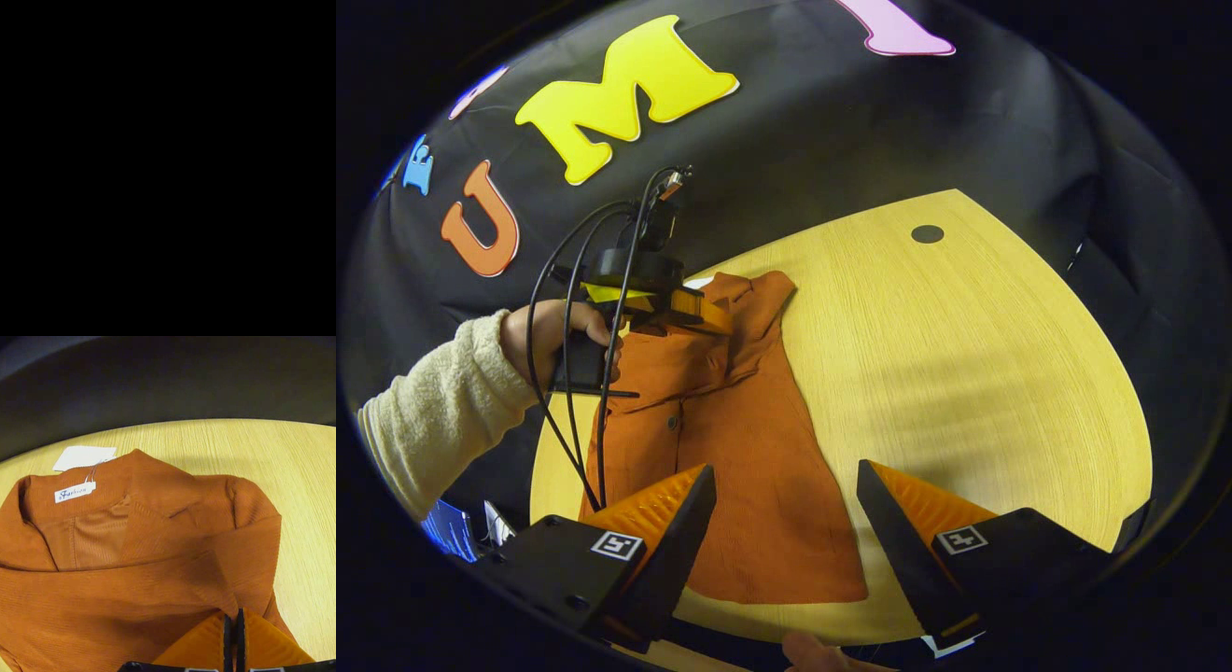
If you measured from the camera, would the sleeve at column 100, row 601 or the spot at column 124, row 415 be closer?
1. the sleeve at column 100, row 601 2. the spot at column 124, row 415
1. the sleeve at column 100, row 601
How far from the camera would you say the spot at column 301, row 500 is?
1. 21 cm 2. 10 cm
1. 21 cm
i need the depth for the spot at column 300, row 616
1. 5 cm 2. 9 cm 3. 27 cm 4. 16 cm
4. 16 cm
From the viewpoint of this shot, is the spot at column 197, row 529 under 39 cm away?
1. Yes 2. No
1. Yes
In this picture, how far from the camera is the spot at column 164, row 541?
1. 19 cm 2. 29 cm
1. 19 cm
So how far away from us is the spot at column 130, row 630 in this picture?
1. 5 cm 2. 16 cm 3. 2 cm 4. 8 cm
2. 16 cm
does the camera sit more than 6 cm from the spot at column 319, row 648
1. Yes 2. No
1. Yes
